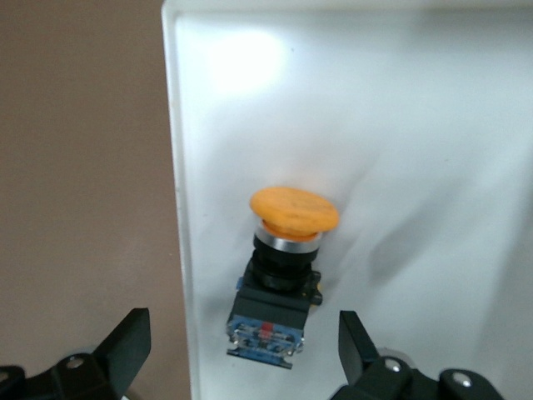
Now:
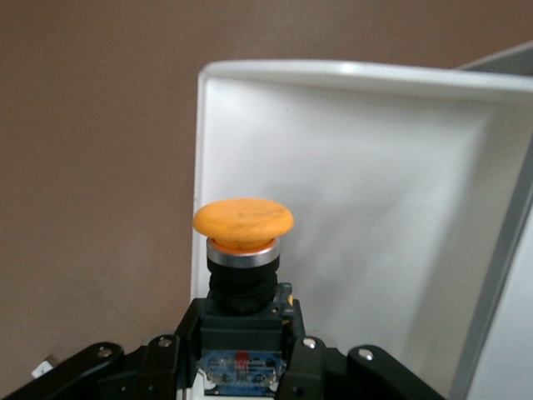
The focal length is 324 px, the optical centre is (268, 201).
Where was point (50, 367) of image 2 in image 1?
hidden
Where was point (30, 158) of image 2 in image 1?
[5, 162]
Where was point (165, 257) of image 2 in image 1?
[166, 260]
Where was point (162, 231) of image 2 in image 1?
[160, 232]
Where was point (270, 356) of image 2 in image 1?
moved
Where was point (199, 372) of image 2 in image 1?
moved
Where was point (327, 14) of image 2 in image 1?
out of view
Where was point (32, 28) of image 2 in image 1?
out of view
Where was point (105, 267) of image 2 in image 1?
[102, 277]
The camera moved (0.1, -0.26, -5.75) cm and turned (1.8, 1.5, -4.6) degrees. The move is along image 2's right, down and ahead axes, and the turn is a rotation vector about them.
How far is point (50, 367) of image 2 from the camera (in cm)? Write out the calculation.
Match in image 1: hidden, so can't triangulate
Depth by eye ≈ 53.9 cm
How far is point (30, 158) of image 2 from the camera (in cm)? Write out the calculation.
Match in image 1: (5, 162)
Lens distortion: small
With the camera's turn undone = (5, 162) rotated by (-1.8, -1.5, 4.6) degrees = (-4, 150)
Shift in x = -4 - 30 = -34 px
Pixels from centre = -4 - 268 = -272 px
Depth = (focal length × move right - pixels from centre × move ahead) / shift = (324 × 0.1 - (-272) × (-5.75)) / (-34) = (32.4 - 1564) / (-34) = -1531.6 / (-34) = 45.0 cm
